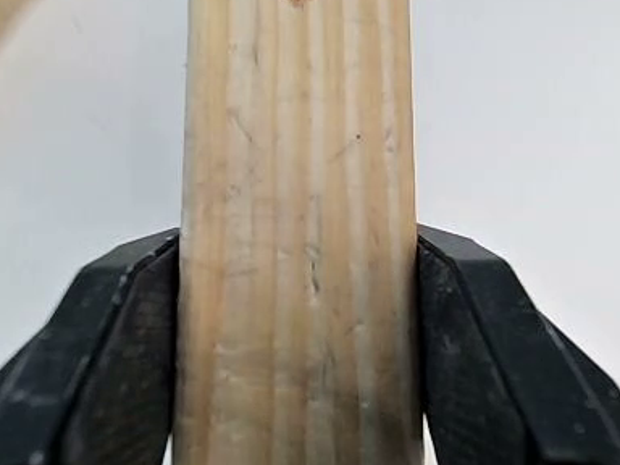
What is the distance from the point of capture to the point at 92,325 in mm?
62

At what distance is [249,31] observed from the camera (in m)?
0.088

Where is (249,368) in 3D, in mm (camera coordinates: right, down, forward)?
(-10, 21, 77)

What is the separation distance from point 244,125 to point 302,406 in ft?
0.156

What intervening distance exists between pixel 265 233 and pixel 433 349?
0.105 feet

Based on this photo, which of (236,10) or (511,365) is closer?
(511,365)

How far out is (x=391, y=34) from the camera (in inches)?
3.54

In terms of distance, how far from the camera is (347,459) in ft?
0.252

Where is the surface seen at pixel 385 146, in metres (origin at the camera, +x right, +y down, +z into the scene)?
(0.013, -0.015, 0.086)

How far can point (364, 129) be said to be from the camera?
86 mm

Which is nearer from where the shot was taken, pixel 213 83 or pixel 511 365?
pixel 511 365

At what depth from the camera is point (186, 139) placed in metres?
0.086

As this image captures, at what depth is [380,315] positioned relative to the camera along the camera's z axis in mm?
80

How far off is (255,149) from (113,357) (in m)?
0.041

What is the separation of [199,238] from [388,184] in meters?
0.033

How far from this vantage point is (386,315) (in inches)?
3.14

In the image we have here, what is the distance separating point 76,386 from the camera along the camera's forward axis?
5.5 centimetres

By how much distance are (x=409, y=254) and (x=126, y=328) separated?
0.046m

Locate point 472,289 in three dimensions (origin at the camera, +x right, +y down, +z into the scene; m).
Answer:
(0.022, 0.008, 0.068)
